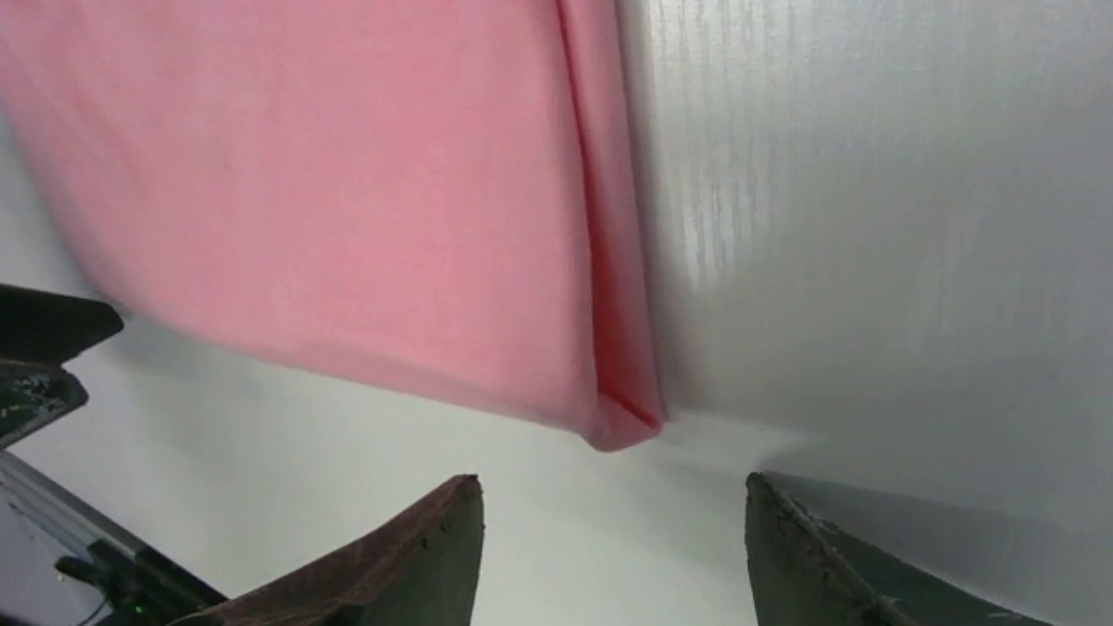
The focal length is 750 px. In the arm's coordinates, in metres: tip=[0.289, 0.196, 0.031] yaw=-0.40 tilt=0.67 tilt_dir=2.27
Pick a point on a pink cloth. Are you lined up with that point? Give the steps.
Pink cloth: at (319, 114)
Where the gripper would land if lowered straight down: (662, 451)
Error right in the picture ≈ -0.083 m
Error up in the picture ≈ 0.063 m
Picture right, in the arm's axes = (cos(yaw), sin(yaw)) = (cos(-0.40), sin(-0.40)) = (0.921, -0.389)
Picture up, in the arm's axes = (-sin(yaw), cos(yaw)) = (0.389, 0.921)
Move = error right * picture right + error up * picture up = -0.083 * (0.921, -0.389) + 0.063 * (0.389, 0.921) = (-0.052, 0.090) m
New position = tip + move = (0.289, 0.196) + (-0.052, 0.090) = (0.237, 0.286) m
Length of the move = sqrt((-0.052)^2 + 0.090^2) = 0.104 m
Lined up (within 0.02 m)? 0.104 >= 0.02, so no
